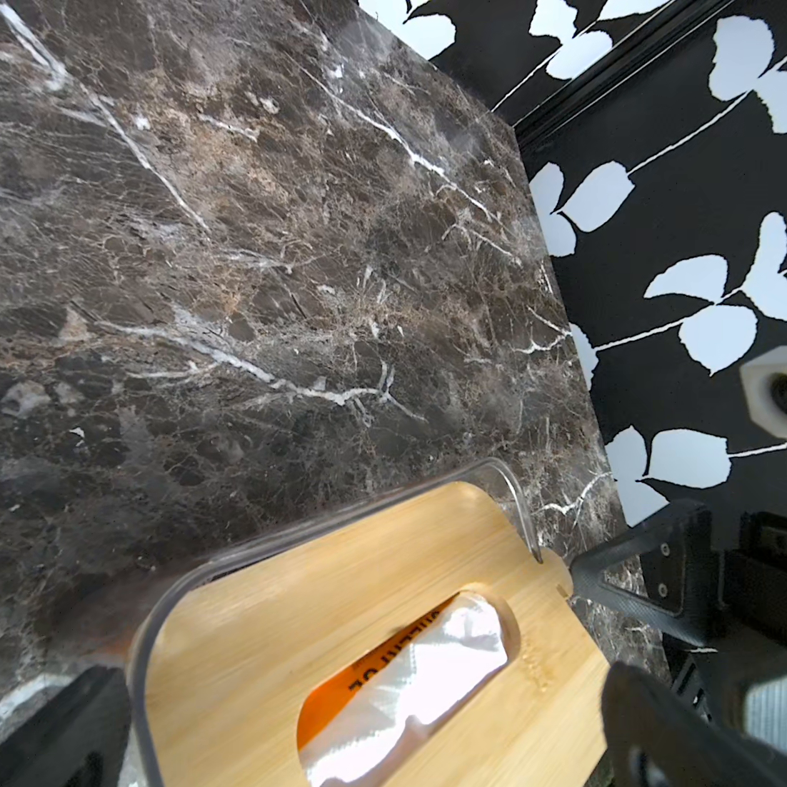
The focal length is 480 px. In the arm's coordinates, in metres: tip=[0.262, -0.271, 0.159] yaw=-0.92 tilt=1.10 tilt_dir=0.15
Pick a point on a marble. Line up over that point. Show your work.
Marble: pixel (123, 281)
Going straight down, the gripper lands at: (232, 678)
Gap right in the picture ≈ -0.030 m
Gap up in the picture ≈ 0.161 m
Picture right, in the arm's axes = (cos(yaw), sin(yaw)) = (cos(-0.92), sin(-0.92)) = (0.606, -0.796)
Picture up, in the arm's axes = (-sin(yaw), cos(yaw)) = (0.796, 0.606)
Move = gap right · picture right + gap up · picture up = -0.030 · (0.606, -0.796) + 0.161 · (0.796, 0.606) = (0.110, 0.121) m
Goal = tip + move = (0.262, -0.271) + (0.110, 0.121) = (0.372, -0.150) m
Distance to move = √(0.110² + 0.121²) = 0.164 m
Lined up to begin with (within 0.02 m)? 0.164 ≥ 0.02, so no
